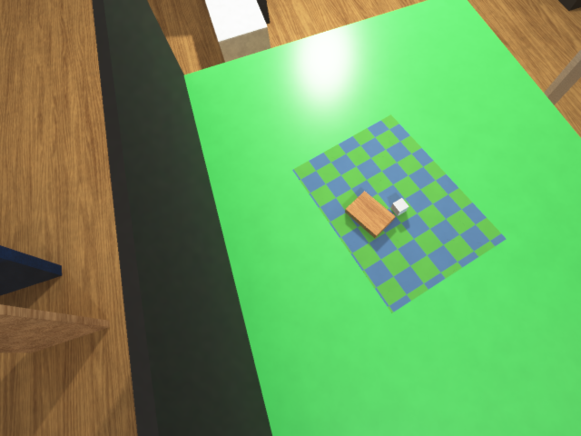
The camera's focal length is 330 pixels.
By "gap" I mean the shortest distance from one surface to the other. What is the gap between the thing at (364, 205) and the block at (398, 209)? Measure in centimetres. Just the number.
1.4
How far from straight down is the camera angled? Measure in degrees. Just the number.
23
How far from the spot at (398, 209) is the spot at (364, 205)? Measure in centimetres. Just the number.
9.2
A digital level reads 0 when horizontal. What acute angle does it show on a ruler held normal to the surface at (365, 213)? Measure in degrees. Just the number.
90
